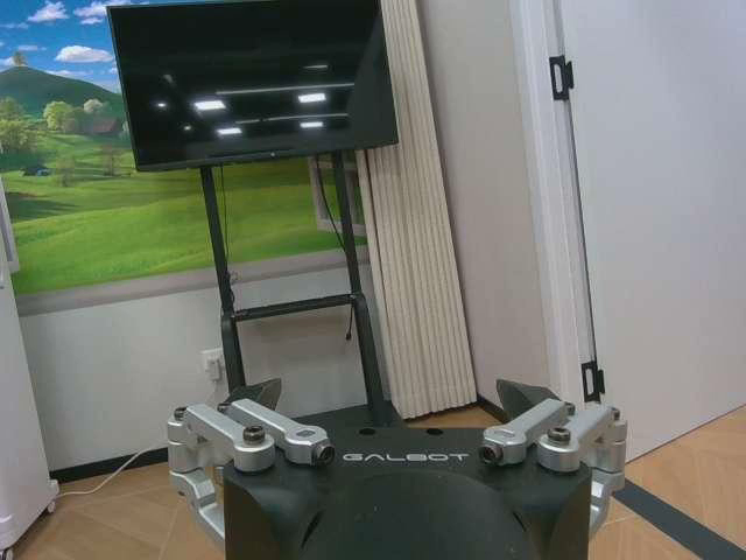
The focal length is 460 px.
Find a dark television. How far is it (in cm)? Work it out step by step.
Pixel: (252, 76)
Endpoints: (122, 90), (388, 62)
Size in pixels = sqrt((388 - 122)^2 + (90 - 62)^2) = 267 px
Actual size: about 95.7 cm
Depth = focal length * actual size / size in pixels = 460 * 95.7 / 267 = 164.9 cm
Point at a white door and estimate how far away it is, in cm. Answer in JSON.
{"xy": [660, 197], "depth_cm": 146.9}
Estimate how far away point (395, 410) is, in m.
1.91
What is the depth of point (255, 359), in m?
1.97
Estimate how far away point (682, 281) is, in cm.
152.5
